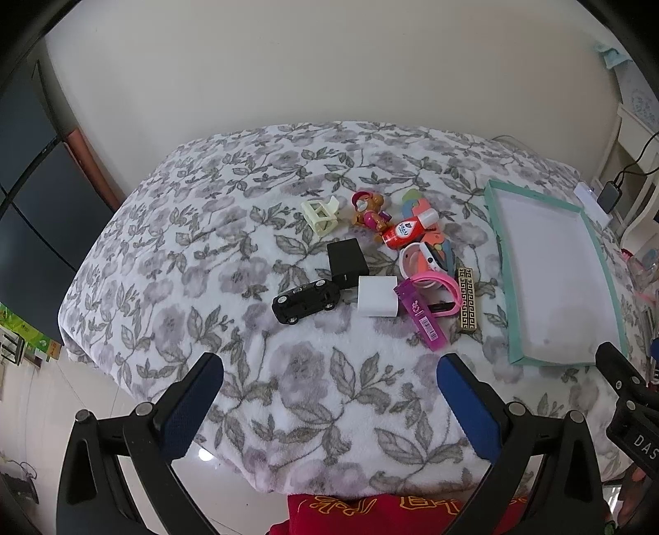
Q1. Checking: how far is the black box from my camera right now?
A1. The black box sits about 27.8 centimeters away.

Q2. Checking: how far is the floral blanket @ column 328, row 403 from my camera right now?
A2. The floral blanket sits about 22.9 centimeters away.

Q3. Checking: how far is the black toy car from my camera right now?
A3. The black toy car sits about 27.2 centimeters away.

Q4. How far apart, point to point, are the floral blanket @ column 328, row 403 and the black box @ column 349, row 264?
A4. 14.9 centimeters or so.

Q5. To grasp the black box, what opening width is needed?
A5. It's about 4.0 centimeters across.

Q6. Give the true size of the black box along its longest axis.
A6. Around 5.6 centimeters, longest side.

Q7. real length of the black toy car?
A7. Roughly 7.4 centimeters.

